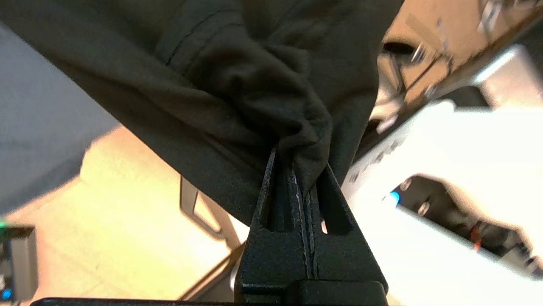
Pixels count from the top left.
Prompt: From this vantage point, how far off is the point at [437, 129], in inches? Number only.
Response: 10.7

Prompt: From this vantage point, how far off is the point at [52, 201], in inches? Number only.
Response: 33.9

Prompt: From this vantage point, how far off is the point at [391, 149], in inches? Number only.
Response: 10.8

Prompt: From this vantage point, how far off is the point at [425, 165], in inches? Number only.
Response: 10.9

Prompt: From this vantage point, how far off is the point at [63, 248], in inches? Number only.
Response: 36.0

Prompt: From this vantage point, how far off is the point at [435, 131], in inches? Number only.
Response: 10.7

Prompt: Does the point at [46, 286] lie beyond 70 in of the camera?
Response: no

